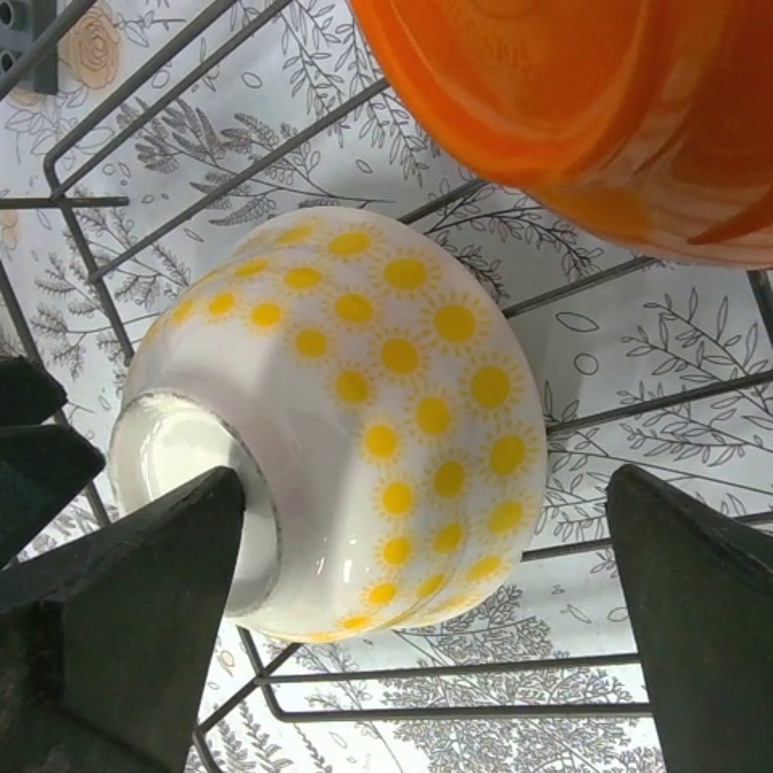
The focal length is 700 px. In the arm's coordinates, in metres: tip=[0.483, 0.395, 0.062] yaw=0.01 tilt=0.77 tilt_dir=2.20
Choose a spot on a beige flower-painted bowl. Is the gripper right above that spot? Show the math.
Beige flower-painted bowl: pixel (329, 374)
Going straight down, the gripper lands at: (424, 480)
Error right in the image: about -0.016 m
Error up in the image: about 0.024 m
Image right, in the arm's axes = (cos(yaw), sin(yaw)) = (cos(0.01), sin(0.01)) = (1.000, 0.010)
Image up, in the arm's axes = (-sin(yaw), cos(yaw)) = (-0.010, 1.000)
Move = error right * image right + error up * image up = -0.016 * (1.000, 0.010) + 0.024 * (-0.010, 1.000) = (-0.016, 0.024) m
New position = tip + move = (0.483, 0.395) + (-0.016, 0.024) = (0.467, 0.419) m
Distance to move = sqrt((-0.016)^2 + 0.024^2) = 0.029 m
Lined up (within 0.02 m)? 0.029 >= 0.02, so no
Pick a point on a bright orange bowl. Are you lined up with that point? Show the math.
Bright orange bowl: pixel (746, 132)
Going straight down, the gripper lands at: (424, 480)
Error right in the image: about 0.062 m
Error up in the image: about 0.064 m
Image right, in the arm's axes = (cos(yaw), sin(yaw)) = (cos(0.01), sin(0.01)) = (1.000, 0.010)
Image up, in the arm's axes = (-sin(yaw), cos(yaw)) = (-0.010, 1.000)
Move = error right * image right + error up * image up = 0.062 * (1.000, 0.010) + 0.064 * (-0.010, 1.000) = (0.061, 0.065) m
New position = tip + move = (0.483, 0.395) + (0.061, 0.065) = (0.544, 0.460) m
Distance to move = sqrt(0.061^2 + 0.065^2) = 0.089 m
Lined up (within 0.02 m)? 0.089 >= 0.02, so no
